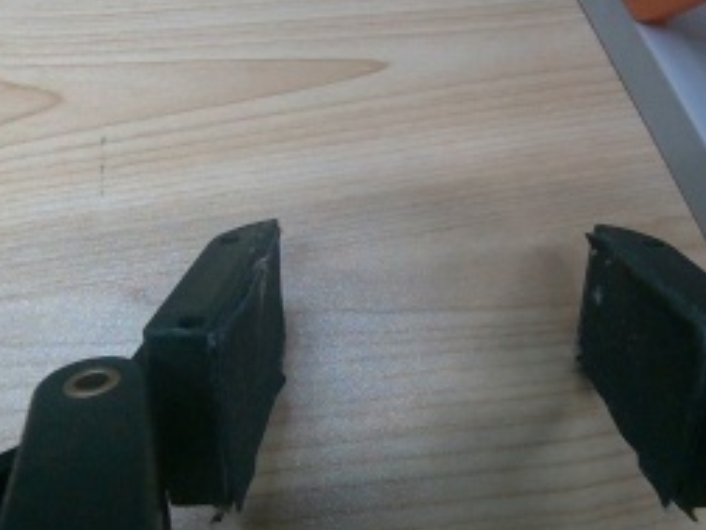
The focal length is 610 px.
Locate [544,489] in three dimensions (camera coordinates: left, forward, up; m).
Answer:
(-0.031, 0.097, -0.036)

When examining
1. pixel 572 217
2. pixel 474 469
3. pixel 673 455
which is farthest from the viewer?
pixel 572 217

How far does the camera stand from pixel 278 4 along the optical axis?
0.149m

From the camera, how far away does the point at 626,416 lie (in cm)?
8.0

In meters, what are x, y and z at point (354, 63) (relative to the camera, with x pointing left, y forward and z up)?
(0.000, 0.140, 0.047)

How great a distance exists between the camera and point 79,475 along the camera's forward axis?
55mm

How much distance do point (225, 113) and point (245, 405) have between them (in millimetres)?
76

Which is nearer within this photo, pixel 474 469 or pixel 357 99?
pixel 474 469

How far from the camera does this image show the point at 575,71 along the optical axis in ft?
0.458

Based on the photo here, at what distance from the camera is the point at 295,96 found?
13.5 centimetres

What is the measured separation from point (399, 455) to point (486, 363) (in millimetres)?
22

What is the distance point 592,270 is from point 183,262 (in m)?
0.072

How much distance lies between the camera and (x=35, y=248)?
0.384 ft

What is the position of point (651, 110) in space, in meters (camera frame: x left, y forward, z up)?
(-0.066, 0.130, 0.034)

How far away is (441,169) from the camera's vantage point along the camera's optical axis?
0.126 m

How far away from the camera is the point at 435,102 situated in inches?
5.30

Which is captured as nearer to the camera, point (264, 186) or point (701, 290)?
point (701, 290)

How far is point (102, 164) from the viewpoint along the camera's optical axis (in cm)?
12.6

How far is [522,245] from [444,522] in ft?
0.175

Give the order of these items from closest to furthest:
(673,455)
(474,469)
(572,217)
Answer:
(673,455) < (474,469) < (572,217)

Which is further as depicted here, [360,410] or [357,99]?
[357,99]

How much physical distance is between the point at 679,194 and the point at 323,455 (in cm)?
9.0

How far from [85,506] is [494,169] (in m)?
0.099
